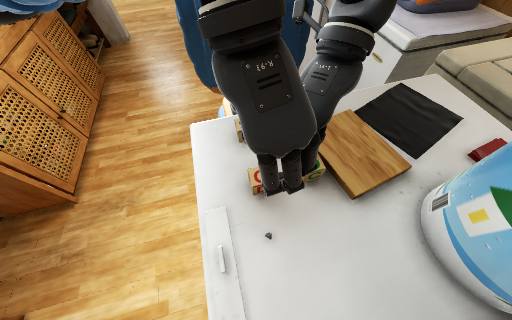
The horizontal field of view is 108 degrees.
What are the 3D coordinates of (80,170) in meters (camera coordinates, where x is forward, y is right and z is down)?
(1.437, -1.339, 0.080)

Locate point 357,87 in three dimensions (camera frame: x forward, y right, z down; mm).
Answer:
(1099, 592, -423)

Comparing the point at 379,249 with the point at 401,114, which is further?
the point at 401,114

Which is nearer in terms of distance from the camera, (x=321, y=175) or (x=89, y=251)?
(x=321, y=175)

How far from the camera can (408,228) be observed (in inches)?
12.68

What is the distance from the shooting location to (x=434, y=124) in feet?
1.448

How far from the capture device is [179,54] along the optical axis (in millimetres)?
2273

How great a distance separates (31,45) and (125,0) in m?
2.940

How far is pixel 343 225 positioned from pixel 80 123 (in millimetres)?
1949

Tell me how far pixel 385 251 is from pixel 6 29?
204.9 cm

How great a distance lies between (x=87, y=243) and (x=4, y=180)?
0.517 metres

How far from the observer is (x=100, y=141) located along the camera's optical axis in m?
1.587

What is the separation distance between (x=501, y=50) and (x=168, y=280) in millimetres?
1664

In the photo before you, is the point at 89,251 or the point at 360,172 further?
the point at 89,251

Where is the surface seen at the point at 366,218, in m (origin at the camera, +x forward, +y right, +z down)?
(0.333, 0.195, 0.103)

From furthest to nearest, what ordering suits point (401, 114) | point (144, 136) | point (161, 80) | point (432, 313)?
point (161, 80) → point (144, 136) → point (401, 114) → point (432, 313)

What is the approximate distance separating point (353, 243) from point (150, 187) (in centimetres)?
138.5

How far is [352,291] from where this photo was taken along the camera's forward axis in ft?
0.911

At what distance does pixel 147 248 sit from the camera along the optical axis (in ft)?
3.725

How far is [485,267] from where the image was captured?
9.11 inches

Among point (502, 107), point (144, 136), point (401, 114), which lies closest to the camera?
point (401, 114)

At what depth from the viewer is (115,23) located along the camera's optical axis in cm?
230.1

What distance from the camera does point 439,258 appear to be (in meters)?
0.290
